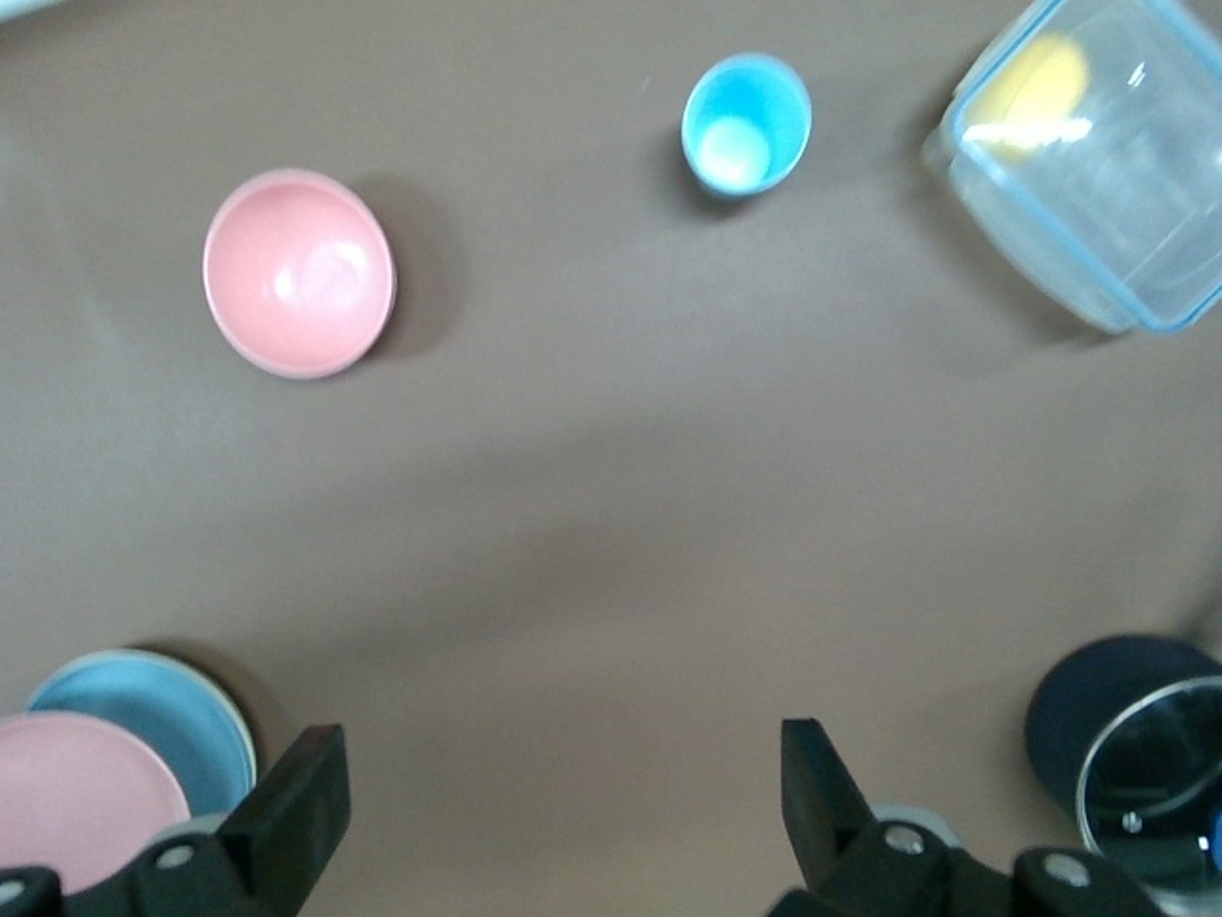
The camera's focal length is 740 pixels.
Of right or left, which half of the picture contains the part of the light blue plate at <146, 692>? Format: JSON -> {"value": "left"}
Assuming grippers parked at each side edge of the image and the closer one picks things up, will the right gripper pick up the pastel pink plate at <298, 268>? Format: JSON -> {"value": "no"}
